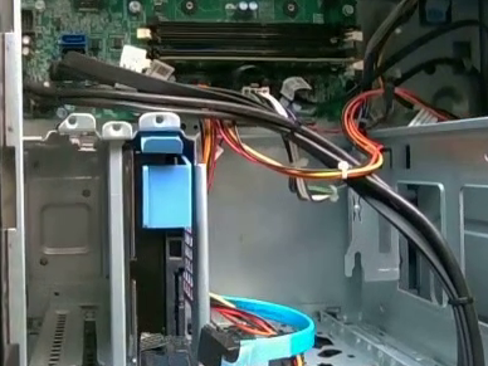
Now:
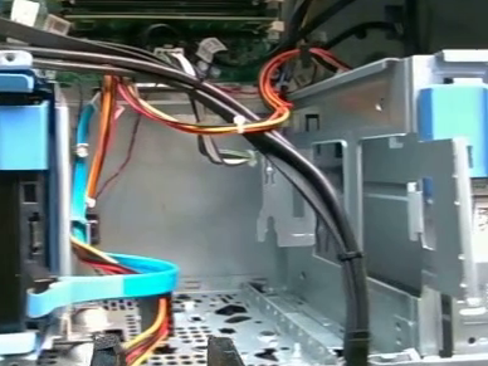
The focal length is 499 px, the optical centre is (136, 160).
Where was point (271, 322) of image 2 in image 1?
[364, 357]
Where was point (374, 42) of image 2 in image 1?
[442, 76]
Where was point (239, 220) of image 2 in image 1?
[313, 250]
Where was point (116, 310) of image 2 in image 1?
hidden
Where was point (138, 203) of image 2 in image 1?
[217, 234]
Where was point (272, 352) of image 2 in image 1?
out of view
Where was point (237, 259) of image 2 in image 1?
[310, 288]
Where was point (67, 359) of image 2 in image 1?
out of view
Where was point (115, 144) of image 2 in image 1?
hidden
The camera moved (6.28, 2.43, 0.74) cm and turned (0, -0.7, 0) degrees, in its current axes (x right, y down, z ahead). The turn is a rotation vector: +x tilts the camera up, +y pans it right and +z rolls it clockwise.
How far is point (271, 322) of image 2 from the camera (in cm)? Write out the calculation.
Match in image 1: (364, 357)
Lens distortion: small
With the camera's turn undone = (364, 357) rotated by (0, 0.7, 0) degrees = (371, 358)
Shift in x = 371 - 271 = 100 px
Pixels from centre = 371 - 136 = 235 px
Depth = (focal length · move right - pixels from centre · move ahead) / shift = (499 · 6.28 - 235 · 0.74) / 100 = (3133.72 - 173.9) / 100 = 2959.82 / 100 = 29.6 cm
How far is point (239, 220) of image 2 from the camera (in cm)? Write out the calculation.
Match in image 1: (313, 250)
Lens distortion: small
With the camera's turn undone = (313, 250) rotated by (0, 0.7, 0) degrees = (320, 250)
Shift in x = 320 - 239 = 81 px
Pixels from centre = 320 - 136 = 184 px
Depth = (focal length · move right - pixels from centre · move ahead) / shift = (499 · 6.28 - 184 · 0.74) / 81 = (3133.72 - 136.16) / 81 = 2997.56 / 81 = 37.0 cm
